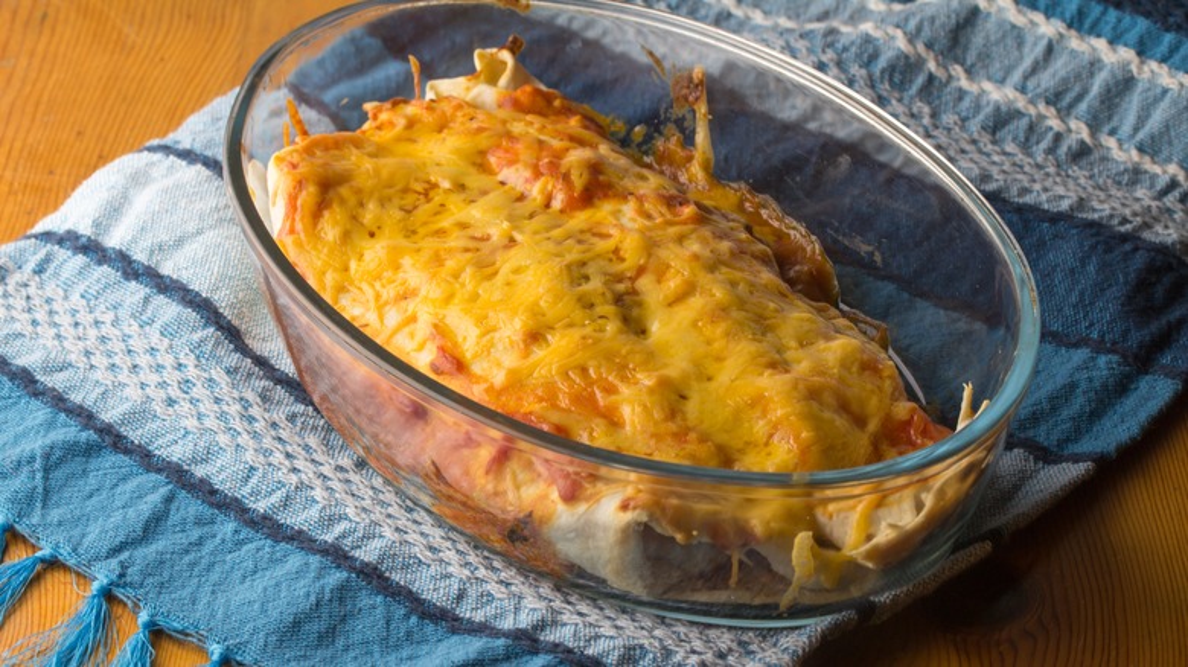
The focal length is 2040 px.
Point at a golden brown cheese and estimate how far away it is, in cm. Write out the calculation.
Position in the image: (588, 287)
Edge pixels: (277, 159), (945, 433)
Span in pixels = sqrt((945 - 277)^2 + (433 - 159)^2) = 722 px
Physical span ≈ 19.0 cm
Depth = focal length * physical span / span in pixels = 2040 * 19.0 / 722 = 53.7 cm
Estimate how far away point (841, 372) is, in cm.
52.1
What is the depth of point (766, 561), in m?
0.489
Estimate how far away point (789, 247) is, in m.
0.609
